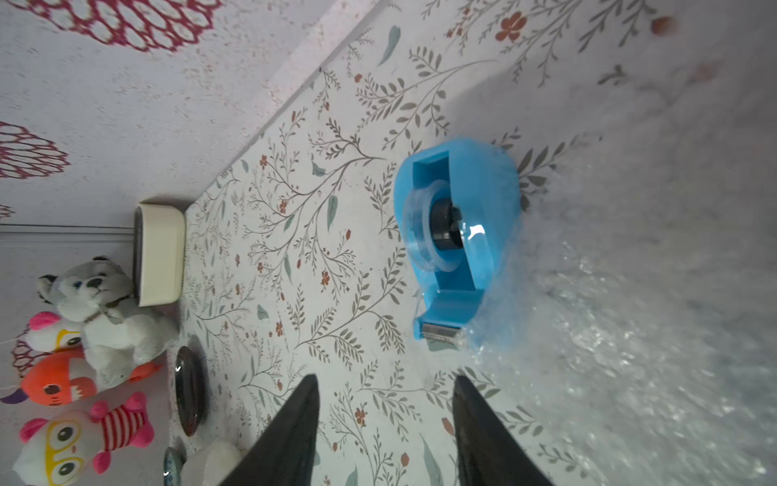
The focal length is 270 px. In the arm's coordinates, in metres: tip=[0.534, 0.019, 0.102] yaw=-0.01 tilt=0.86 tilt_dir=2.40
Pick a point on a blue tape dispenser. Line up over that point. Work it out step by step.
Blue tape dispenser: pixel (457, 191)
Where the gripper would land: (482, 339)
Gap right in the picture ≈ 0.008 m (as if seen from straight overhead; perspective puts the point's pixel left of the landing spot)
Gap up in the picture ≈ 0.073 m
Picture right, in the arm's axes = (cos(yaw), sin(yaw)) = (cos(-0.01), sin(-0.01)) = (1.000, -0.010)
Picture up, in the arm's axes = (-sin(yaw), cos(yaw)) = (0.010, 1.000)
Move = gap right · picture right + gap up · picture up = 0.008 · (1.000, -0.010) + 0.073 · (0.010, 1.000) = (0.009, 0.073) m
Goal = tip + move = (0.534, 0.019) + (0.009, 0.073) = (0.543, 0.092) m
Length of the move = √(0.009² + 0.073²) = 0.074 m
Lined up to begin with (within 0.02 m)? 0.074 ≥ 0.02, so no
